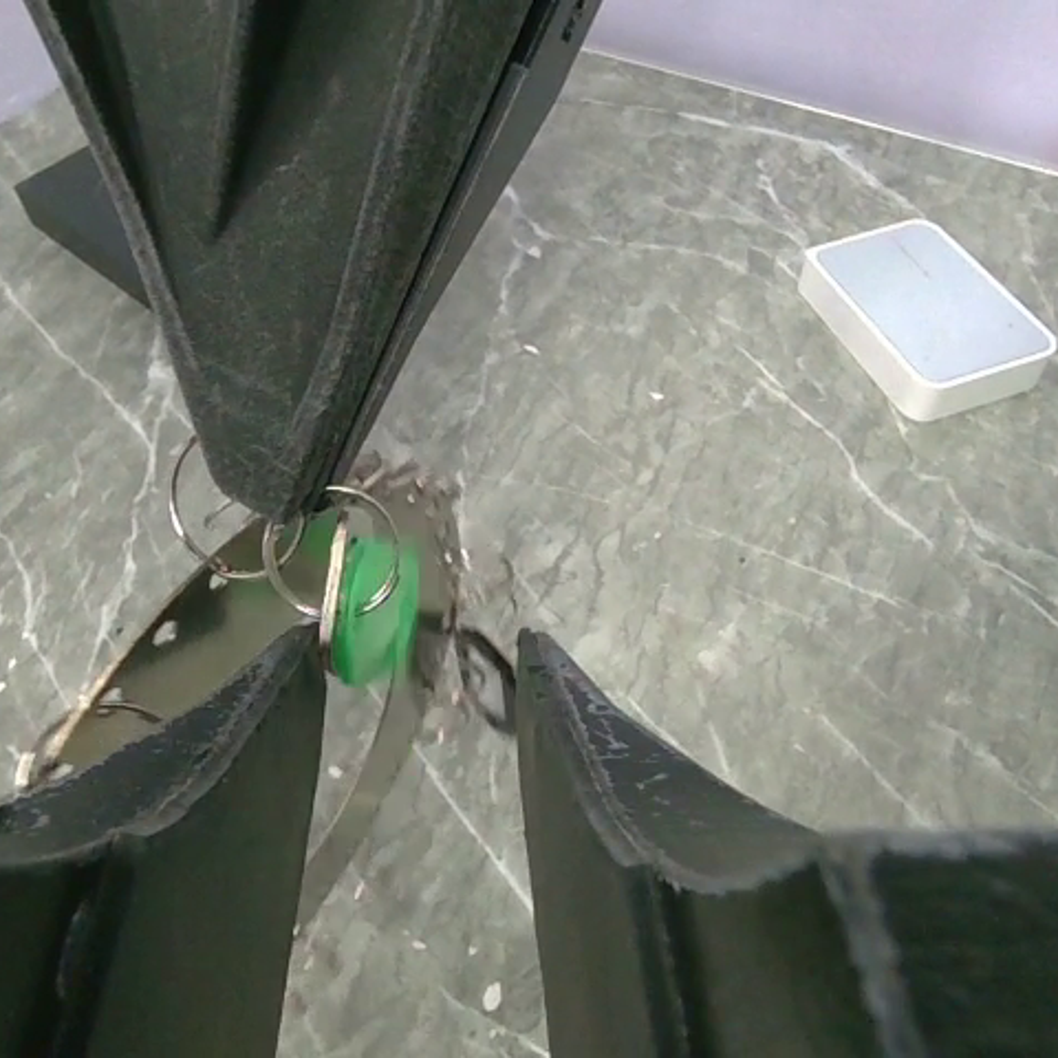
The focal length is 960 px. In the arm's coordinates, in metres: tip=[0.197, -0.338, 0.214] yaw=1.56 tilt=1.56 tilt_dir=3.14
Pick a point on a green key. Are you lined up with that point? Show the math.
Green key: at (364, 618)
Going straight down, the gripper lands at: (419, 646)
Offset right in the image ≈ -0.007 m
Offset up in the image ≈ 0.000 m
Image right, in the arm's axes = (cos(yaw), sin(yaw)) = (cos(1.56), sin(1.56)) = (0.011, 1.000)
Image up, in the arm's axes = (-sin(yaw), cos(yaw)) = (-1.000, 0.011)
Move = offset right * image right + offset up * image up = -0.007 * (0.011, 1.000) + 0.000 * (-1.000, 0.011) = (0.000, -0.007) m
Target = tip + move = (0.197, -0.338) + (0.000, -0.007) = (0.197, -0.345) m
Distance to move = sqrt(0.000^2 + (-0.007)^2) = 0.007 m
Lined up (within 0.02 m)? 0.007 < 0.02, so yes
